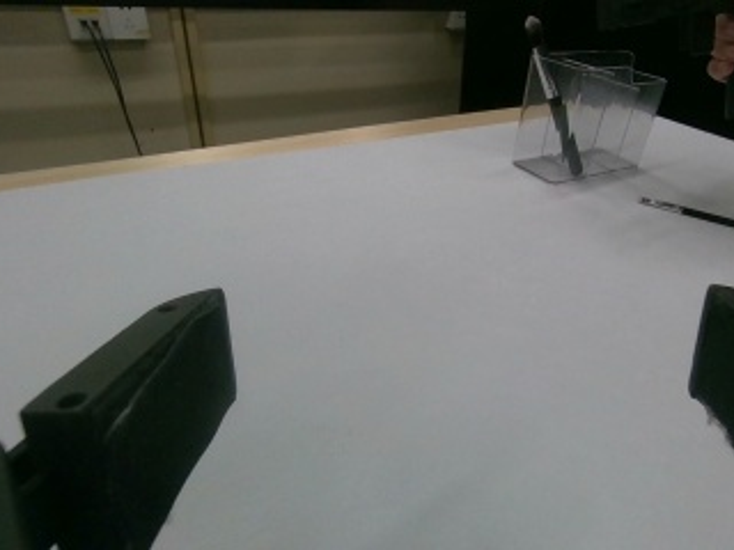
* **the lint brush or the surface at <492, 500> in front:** No lint brush in view
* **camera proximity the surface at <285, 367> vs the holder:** The surface at <285, 367>
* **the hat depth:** Hat not visible
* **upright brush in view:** True
